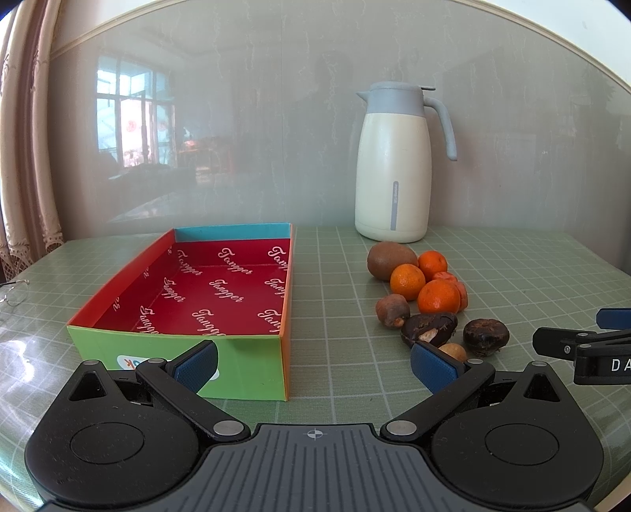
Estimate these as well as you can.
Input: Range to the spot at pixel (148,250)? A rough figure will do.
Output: 30 cm.
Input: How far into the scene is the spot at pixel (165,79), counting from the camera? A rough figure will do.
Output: 45 cm.
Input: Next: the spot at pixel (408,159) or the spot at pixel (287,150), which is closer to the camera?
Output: The spot at pixel (408,159).
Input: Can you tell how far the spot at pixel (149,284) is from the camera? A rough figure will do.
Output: 29 cm.
